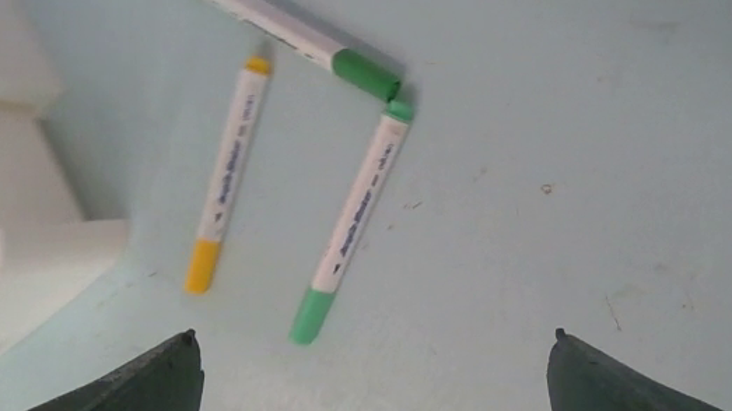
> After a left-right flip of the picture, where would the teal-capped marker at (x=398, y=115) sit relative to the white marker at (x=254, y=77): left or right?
Left.
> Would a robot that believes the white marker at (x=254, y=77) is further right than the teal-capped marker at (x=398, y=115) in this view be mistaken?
Yes.
